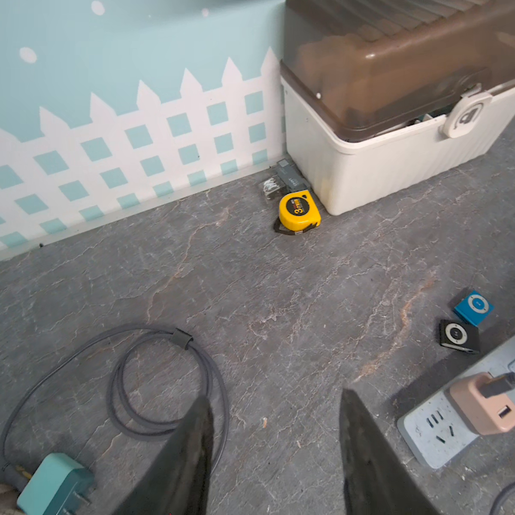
(1) How far must the fingertips go to be at the grey power strip in meters?
Solution: 0.263 metres
(2) How far in front of the tool tip does the teal plastic charger cube located at (59, 483) sit along the approach axis, ignoring sideways offset in meters?
Solution: 0.081 metres
(3) What's the planar correction from the current tool axis to the brown lid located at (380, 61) in meters?
Solution: 0.102 metres to the right; 0.114 metres up
(4) What's the approach-axis offset to the brown lid from the fingertips in meters?
Solution: 0.252 metres
(5) Could you tell me how far to the left or right the teal plastic charger cube located at (59, 483) is from the fingers in meters?
Solution: 0.193 metres to the left
(6) In the image seen by the wrist camera, must the arm shift upward or downward to aim at the teal plastic charger cube located at (59, 483)?
Solution: down
